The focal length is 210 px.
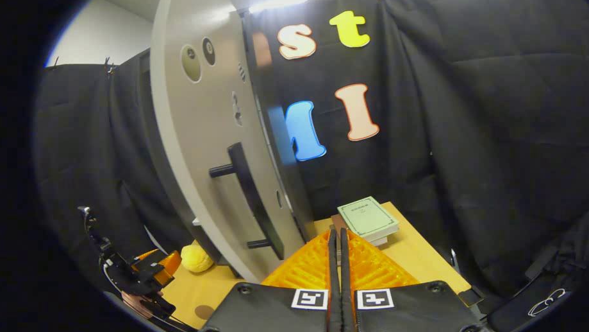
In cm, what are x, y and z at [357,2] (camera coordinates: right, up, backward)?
(29.8, 105.3, -77.0)

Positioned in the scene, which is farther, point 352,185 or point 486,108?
point 352,185

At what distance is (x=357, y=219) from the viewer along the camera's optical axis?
29.36 inches

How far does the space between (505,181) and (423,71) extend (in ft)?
2.23

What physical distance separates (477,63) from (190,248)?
1.40 meters

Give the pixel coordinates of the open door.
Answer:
[200, 123]

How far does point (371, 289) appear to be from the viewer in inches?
2.74

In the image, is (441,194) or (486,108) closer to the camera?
(486,108)

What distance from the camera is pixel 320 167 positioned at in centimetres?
92.9

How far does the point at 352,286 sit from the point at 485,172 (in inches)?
35.79

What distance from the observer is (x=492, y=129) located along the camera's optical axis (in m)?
0.50

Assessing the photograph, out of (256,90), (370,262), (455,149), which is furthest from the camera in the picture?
(455,149)

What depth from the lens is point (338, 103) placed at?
875 mm

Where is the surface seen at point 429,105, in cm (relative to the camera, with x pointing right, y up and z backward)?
(60.6, 30.6, -73.9)

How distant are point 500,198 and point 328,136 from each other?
0.87 meters

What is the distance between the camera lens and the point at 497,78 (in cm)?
39.4

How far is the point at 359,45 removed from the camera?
822 millimetres

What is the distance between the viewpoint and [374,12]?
0.77 m
